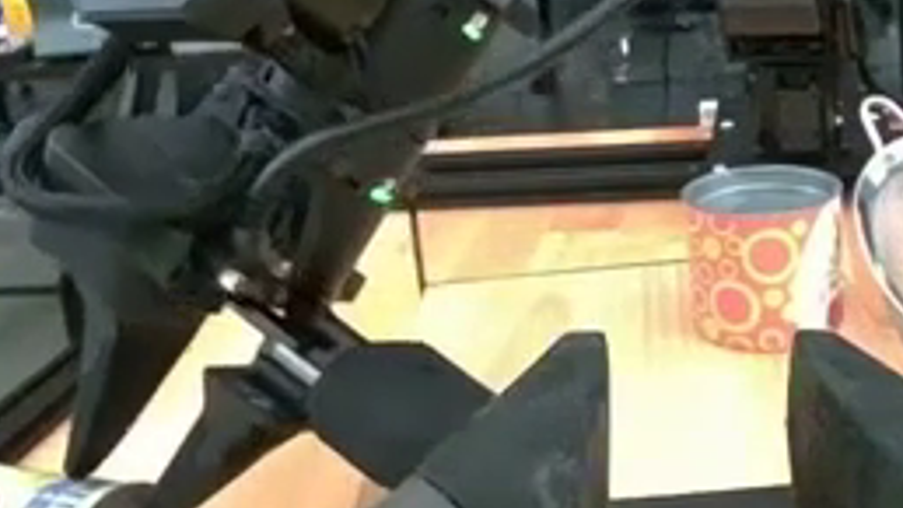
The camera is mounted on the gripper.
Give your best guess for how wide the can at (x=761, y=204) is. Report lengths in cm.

5.7 cm or so.

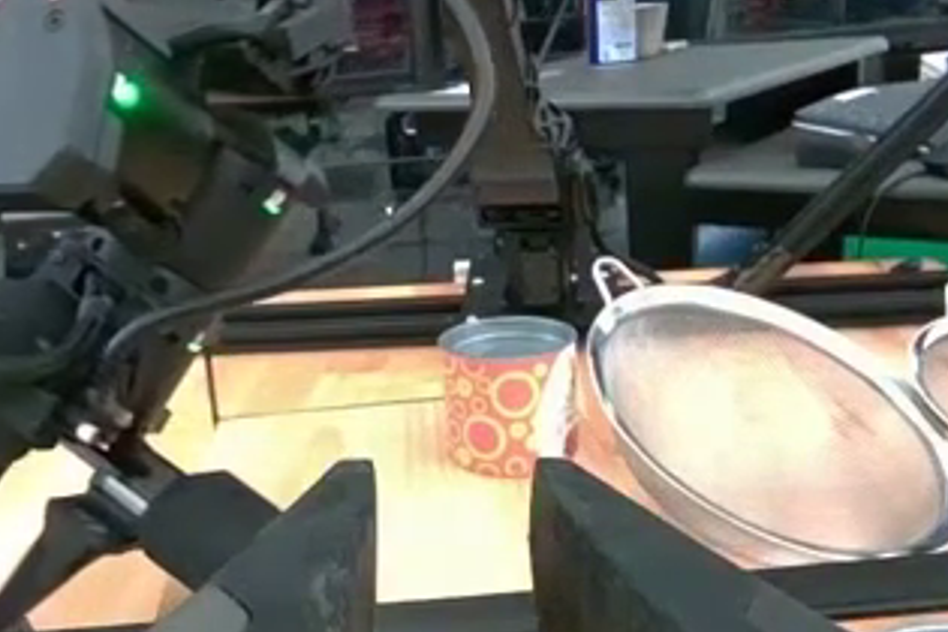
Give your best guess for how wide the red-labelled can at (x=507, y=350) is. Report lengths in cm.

5.7 cm or so.

